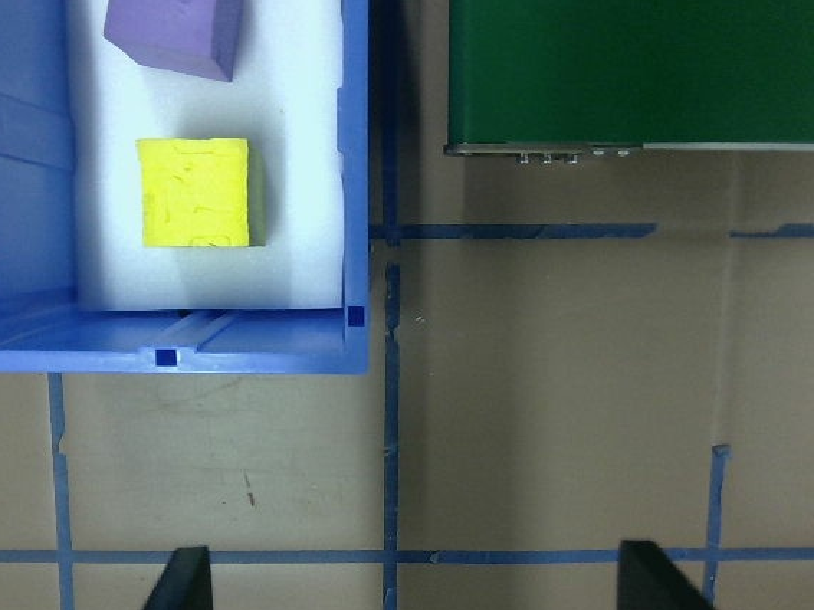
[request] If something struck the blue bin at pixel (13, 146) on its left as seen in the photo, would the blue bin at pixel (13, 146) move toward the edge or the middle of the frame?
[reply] the middle
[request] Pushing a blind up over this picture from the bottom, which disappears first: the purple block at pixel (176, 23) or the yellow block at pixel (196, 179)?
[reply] the yellow block
